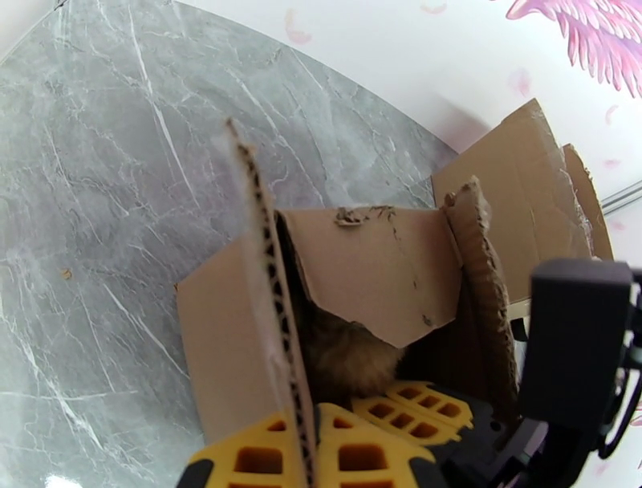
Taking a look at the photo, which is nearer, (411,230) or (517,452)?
(517,452)

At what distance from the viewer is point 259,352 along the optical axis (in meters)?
0.16

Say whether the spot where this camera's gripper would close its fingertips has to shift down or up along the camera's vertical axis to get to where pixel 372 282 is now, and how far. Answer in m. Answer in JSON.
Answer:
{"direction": "up", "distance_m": 0.035}

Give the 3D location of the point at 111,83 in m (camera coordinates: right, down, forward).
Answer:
(-0.220, -0.182, 0.280)

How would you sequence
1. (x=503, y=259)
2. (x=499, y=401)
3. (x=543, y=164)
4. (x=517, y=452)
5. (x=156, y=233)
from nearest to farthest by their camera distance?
1. (x=517, y=452)
2. (x=499, y=401)
3. (x=156, y=233)
4. (x=543, y=164)
5. (x=503, y=259)

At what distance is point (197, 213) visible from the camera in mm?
297

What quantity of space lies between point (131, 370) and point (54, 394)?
0.249 ft

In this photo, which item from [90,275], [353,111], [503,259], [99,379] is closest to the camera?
[99,379]

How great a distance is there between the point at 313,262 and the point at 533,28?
503mm

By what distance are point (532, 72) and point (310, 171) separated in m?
0.41

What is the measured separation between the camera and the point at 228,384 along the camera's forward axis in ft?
0.60

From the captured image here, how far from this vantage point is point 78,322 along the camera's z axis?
21.3 cm

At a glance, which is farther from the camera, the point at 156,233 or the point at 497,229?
the point at 497,229

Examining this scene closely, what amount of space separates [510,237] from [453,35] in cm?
30.1

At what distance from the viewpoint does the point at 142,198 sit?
27.3cm

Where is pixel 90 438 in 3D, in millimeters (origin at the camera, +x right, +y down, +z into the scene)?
(-176, 147, 186)

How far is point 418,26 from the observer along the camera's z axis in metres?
0.38

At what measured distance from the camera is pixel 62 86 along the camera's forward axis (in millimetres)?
247

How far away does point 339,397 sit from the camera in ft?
0.47

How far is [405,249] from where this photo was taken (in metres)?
0.17

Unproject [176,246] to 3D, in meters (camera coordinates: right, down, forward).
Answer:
(-0.118, -0.004, 0.278)

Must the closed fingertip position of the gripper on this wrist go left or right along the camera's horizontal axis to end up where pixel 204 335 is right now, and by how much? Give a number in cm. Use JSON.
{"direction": "left", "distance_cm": 7.5}

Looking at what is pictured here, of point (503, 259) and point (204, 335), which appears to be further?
point (503, 259)

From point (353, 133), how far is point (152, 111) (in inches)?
10.53

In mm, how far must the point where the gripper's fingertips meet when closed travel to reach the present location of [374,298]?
64

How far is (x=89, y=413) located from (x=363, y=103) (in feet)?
1.71

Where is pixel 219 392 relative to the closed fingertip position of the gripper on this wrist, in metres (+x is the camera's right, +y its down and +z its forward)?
(-0.062, 0.041, 0.104)
